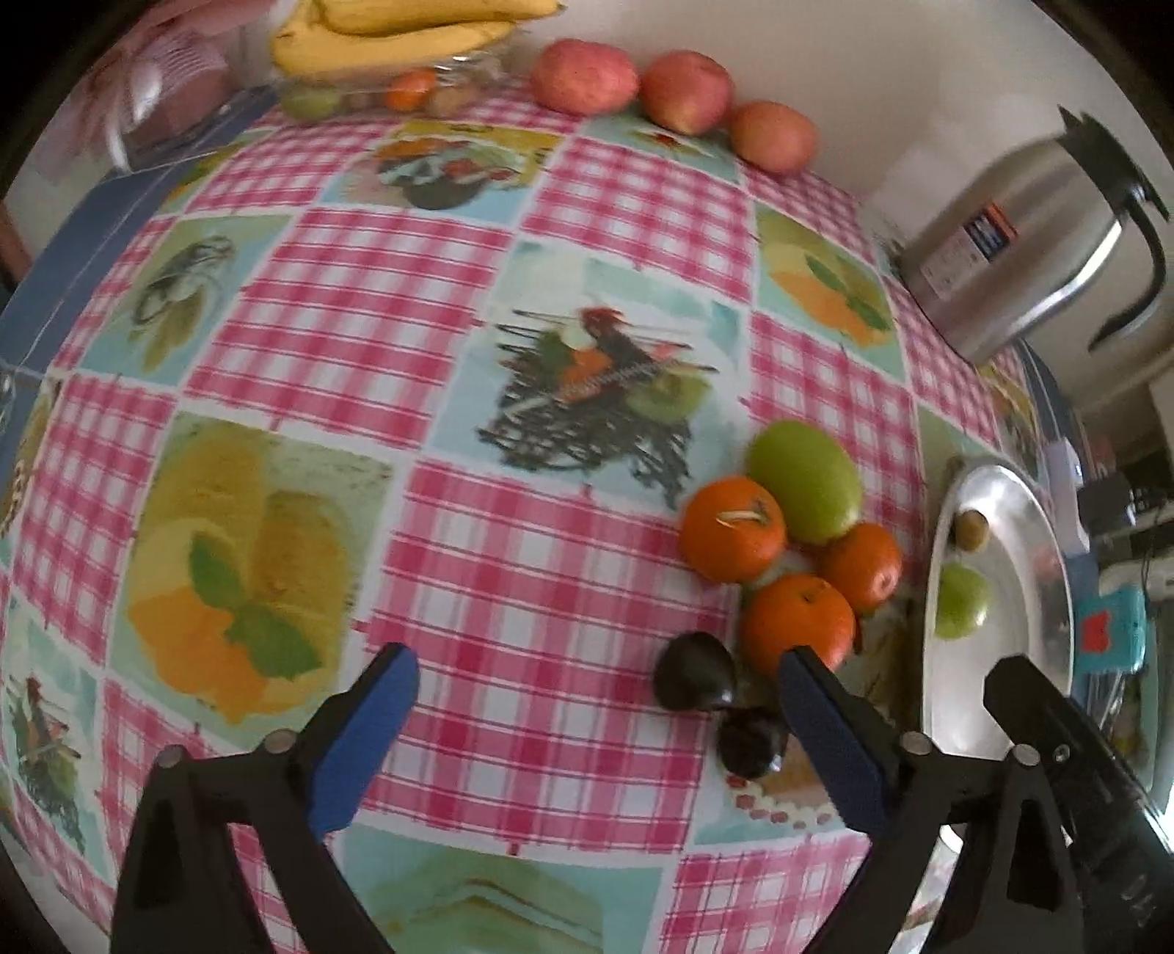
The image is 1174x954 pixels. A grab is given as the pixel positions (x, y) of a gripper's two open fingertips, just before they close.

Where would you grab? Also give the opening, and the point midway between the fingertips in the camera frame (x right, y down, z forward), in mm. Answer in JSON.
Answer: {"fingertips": [[618, 673], [744, 669]], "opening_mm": 48, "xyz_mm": [31, 53, 146]}

